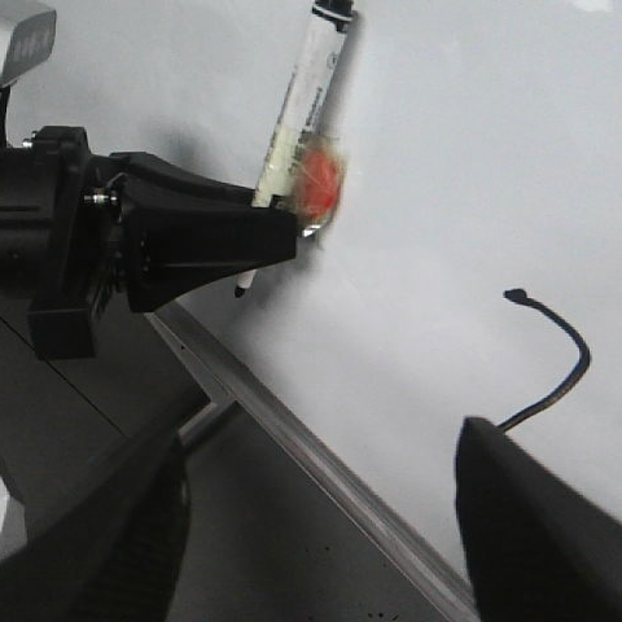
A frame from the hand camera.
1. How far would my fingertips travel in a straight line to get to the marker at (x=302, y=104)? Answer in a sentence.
The marker at (x=302, y=104) is located 17.4 cm from the end effector's fingertips.
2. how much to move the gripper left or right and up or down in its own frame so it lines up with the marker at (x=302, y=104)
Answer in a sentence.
The alignment correction needed for the marker at (x=302, y=104) in the tool frame is 0.6 cm to the left and 5.4 cm up.
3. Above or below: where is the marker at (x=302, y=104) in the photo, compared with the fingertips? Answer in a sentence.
The marker at (x=302, y=104) appears above the fingertips in the photo.
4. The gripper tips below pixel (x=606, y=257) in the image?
Yes.
